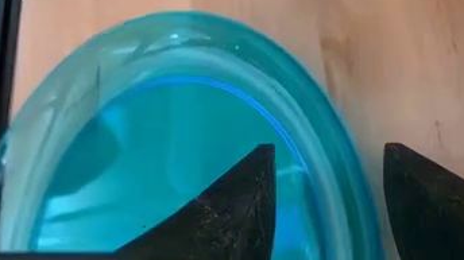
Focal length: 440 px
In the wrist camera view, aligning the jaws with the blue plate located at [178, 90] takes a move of five centimetres to the left and zero centimetres up.
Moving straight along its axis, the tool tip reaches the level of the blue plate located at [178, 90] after four centimetres.
